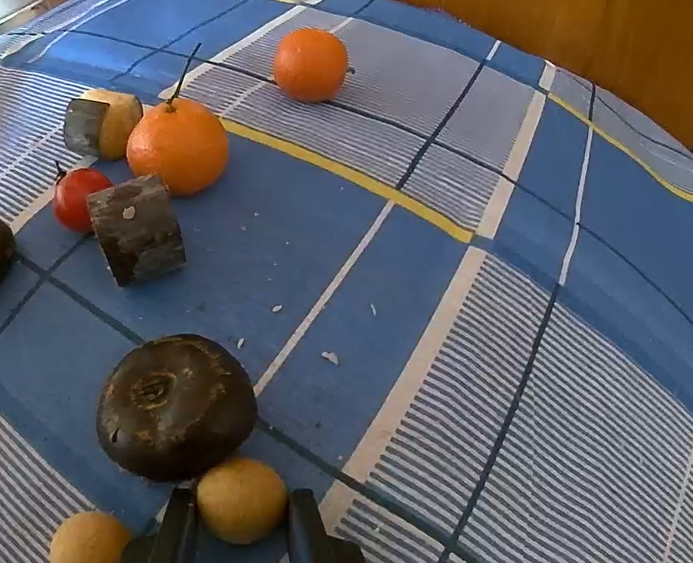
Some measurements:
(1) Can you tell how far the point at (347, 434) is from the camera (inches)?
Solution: Depth: 5.1 inches.
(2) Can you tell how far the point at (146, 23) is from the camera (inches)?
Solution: Depth: 10.3 inches.
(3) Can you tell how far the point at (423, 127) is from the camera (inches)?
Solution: Depth: 8.5 inches.
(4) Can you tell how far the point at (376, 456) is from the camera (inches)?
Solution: Depth: 5.0 inches.
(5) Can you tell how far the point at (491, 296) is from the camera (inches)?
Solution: Depth: 6.5 inches.
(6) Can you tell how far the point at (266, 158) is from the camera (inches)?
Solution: Depth: 7.5 inches.
